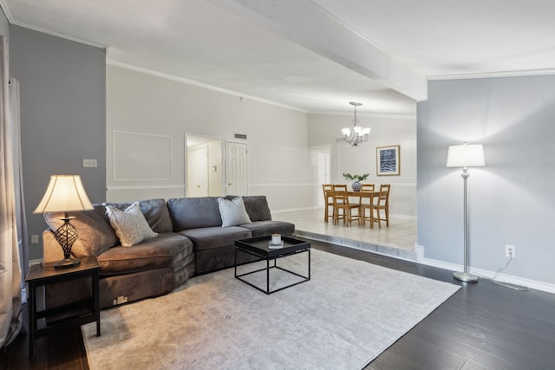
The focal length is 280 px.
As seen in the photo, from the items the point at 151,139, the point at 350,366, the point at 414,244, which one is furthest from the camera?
the point at 151,139

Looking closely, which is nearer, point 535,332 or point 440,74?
point 535,332

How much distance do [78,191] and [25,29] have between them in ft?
10.2

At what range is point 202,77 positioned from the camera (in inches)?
221

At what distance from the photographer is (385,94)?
5086mm

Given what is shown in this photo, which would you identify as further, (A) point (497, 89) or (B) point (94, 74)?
(B) point (94, 74)

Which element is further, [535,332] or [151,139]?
[151,139]

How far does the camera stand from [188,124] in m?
6.12

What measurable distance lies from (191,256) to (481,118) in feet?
11.8

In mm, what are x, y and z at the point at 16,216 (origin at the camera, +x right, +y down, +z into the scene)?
(-2171, 260, 2354)

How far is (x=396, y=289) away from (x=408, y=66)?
2519 millimetres

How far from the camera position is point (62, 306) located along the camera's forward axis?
217 cm

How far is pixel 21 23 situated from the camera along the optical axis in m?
3.56

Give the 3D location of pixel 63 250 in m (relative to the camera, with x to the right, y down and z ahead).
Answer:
(-1.63, 0.50, 2.16)

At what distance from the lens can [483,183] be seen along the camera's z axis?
318 centimetres

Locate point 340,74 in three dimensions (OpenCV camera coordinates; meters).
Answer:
(0.99, -1.73, 4.45)

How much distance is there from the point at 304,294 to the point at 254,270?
0.85 meters

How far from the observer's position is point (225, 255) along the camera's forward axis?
11.1ft

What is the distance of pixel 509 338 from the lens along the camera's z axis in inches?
77.9

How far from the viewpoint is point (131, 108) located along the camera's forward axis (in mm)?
5297

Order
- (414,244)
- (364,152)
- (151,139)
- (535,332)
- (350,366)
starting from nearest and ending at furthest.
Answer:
(350,366)
(535,332)
(414,244)
(151,139)
(364,152)

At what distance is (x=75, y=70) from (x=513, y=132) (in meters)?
5.55

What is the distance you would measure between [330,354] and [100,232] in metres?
2.17
